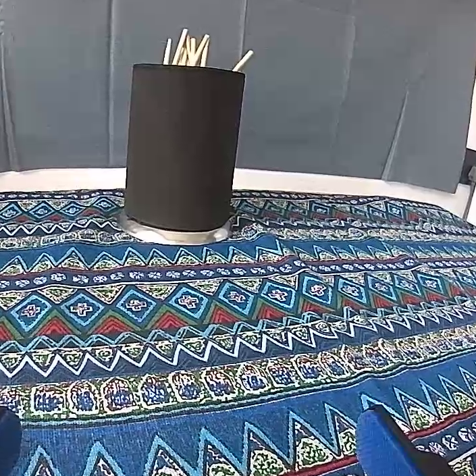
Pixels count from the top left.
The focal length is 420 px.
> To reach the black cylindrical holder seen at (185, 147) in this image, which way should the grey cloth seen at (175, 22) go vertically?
down
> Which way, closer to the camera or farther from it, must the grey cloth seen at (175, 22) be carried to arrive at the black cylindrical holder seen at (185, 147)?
closer
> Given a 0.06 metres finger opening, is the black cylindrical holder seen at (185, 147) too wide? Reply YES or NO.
YES
